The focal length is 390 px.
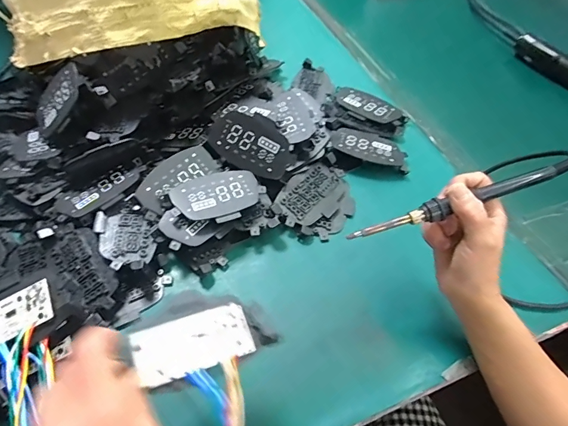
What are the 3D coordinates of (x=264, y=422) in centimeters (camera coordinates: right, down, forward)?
(-1.8, 18.9, 35.2)

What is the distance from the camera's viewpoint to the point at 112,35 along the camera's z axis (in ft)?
1.436

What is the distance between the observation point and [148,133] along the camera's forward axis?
521 millimetres

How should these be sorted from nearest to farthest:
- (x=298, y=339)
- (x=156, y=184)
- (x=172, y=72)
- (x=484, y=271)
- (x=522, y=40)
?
(x=484, y=271), (x=298, y=339), (x=156, y=184), (x=172, y=72), (x=522, y=40)

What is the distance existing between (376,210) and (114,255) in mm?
325

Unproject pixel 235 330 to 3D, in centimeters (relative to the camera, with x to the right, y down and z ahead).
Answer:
(-3.8, 9.2, 30.3)

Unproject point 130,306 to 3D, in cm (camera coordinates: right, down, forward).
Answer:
(-16.6, 10.2, 41.6)

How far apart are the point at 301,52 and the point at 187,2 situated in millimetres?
609

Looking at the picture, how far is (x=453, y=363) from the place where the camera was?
39.6cm

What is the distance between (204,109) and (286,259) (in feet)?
0.805

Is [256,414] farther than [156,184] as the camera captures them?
No

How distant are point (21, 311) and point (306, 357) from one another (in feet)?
0.846

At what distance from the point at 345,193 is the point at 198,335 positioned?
0.289 meters

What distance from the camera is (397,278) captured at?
440mm

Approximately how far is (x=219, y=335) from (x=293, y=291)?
0.142 meters

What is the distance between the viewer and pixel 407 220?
0.357 meters

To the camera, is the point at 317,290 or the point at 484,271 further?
the point at 317,290

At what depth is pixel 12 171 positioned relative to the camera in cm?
46.7

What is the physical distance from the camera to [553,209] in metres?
0.537

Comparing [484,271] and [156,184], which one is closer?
[484,271]

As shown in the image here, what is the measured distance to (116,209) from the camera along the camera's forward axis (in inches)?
17.95

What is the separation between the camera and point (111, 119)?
51.2 cm

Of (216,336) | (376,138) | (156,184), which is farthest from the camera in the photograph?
(376,138)
